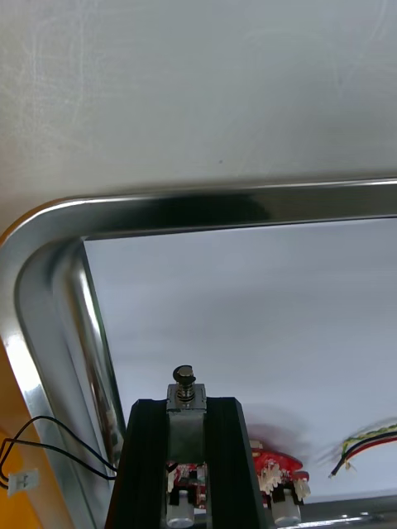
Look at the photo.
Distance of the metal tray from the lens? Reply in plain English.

About 129 mm.

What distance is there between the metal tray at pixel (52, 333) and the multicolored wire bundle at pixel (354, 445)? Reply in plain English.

About 188 mm apart.

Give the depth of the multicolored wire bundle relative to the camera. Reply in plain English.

Its depth is about 195 mm.

